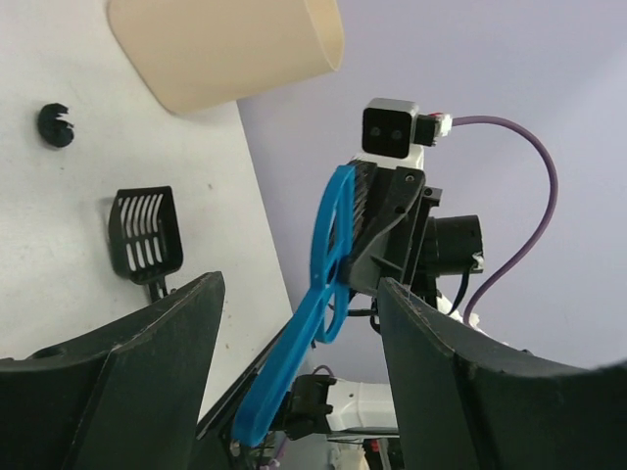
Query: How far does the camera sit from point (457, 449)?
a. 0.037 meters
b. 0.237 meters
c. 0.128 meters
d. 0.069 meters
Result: d
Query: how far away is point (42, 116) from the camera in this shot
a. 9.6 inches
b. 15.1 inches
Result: b
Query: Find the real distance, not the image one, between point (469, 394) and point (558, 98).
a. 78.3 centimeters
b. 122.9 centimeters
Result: a
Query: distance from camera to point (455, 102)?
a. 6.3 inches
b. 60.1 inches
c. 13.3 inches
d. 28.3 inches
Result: d
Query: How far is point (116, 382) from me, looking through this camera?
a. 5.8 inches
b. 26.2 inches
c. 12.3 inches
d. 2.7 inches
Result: d
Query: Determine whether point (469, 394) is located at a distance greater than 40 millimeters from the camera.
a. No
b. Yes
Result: b
